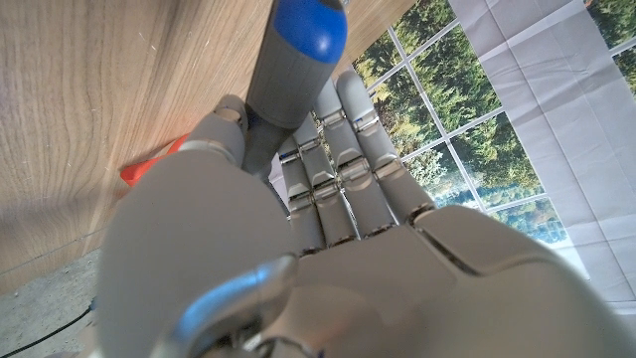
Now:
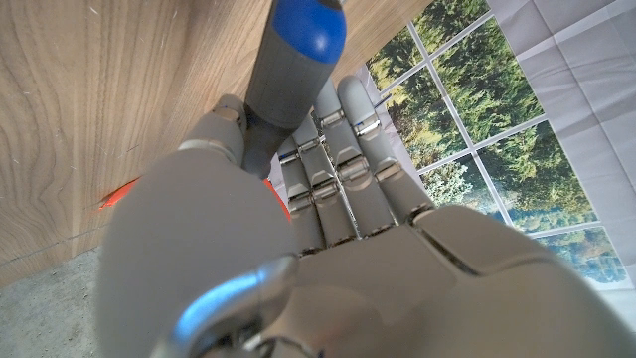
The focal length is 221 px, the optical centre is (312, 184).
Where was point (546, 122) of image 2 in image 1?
[503, 113]
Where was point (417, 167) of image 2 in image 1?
[401, 155]
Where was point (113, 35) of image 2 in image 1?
[162, 62]
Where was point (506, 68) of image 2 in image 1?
[471, 68]
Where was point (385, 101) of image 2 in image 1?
[370, 98]
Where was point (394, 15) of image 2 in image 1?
[377, 21]
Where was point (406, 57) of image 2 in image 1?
[388, 58]
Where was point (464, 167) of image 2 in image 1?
[440, 153]
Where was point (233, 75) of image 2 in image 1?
[242, 83]
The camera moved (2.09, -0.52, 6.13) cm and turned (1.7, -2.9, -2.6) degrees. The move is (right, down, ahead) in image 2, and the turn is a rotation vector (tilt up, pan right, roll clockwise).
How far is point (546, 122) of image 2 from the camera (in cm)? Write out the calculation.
In image 1: (503, 113)
Lens distortion: small
Corrected for the turn = (503, 113) rotated by (-1.7, 2.9, 2.6) degrees = (525, 126)
Shift in x = 525 − 546 = -21 px
Pixels from centre = 525 − 312 = 213 px
Depth = (focal length × move right − pixels from centre × move ahead) / shift = (221 × 2.09 − 213 × 6.13) / (-21) = (461.89 − 1305.69) / (-21) = -843.8 / (-21) = 40.2 cm
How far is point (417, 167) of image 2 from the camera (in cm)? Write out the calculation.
In image 1: (401, 155)
Lens distortion: small
Corrected for the turn = (401, 155) rotated by (-1.7, 2.9, 2.6) degrees = (415, 165)
Shift in x = 415 − 417 = -2 px, too small to triangulate
Depth by eye ≈ 53.3 cm
